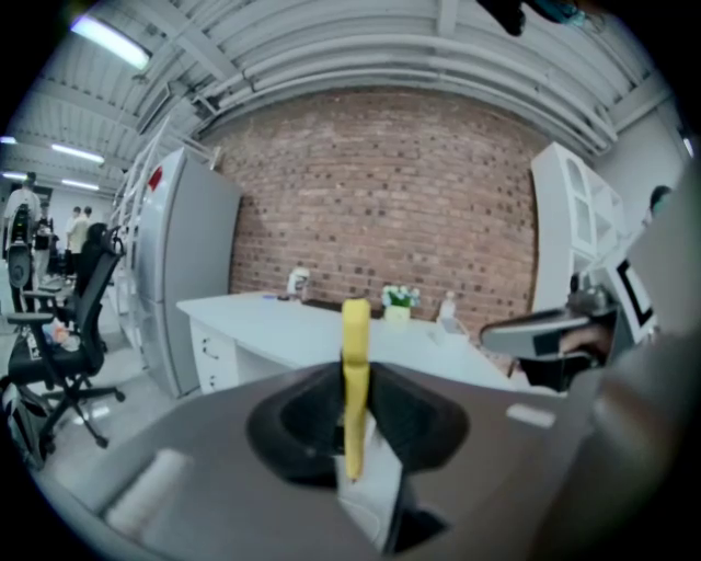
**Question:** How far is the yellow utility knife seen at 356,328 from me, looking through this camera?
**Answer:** ~8.7 centimeters

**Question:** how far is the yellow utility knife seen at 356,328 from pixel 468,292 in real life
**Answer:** ~98.2 centimeters

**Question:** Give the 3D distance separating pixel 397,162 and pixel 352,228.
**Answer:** ~50.0 centimeters

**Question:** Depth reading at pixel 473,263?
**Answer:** ~80.5 centimeters

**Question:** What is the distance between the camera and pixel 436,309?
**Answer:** ~85.8 centimeters

